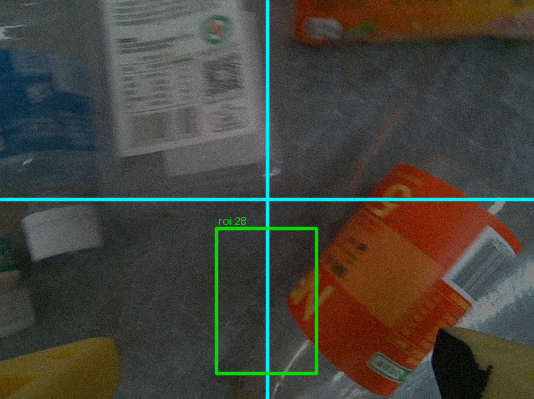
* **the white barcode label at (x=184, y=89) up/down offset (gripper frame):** up 55 mm
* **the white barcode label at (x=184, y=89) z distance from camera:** 146 mm
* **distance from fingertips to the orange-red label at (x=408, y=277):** 57 mm
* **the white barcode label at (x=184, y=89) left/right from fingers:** left 38 mm
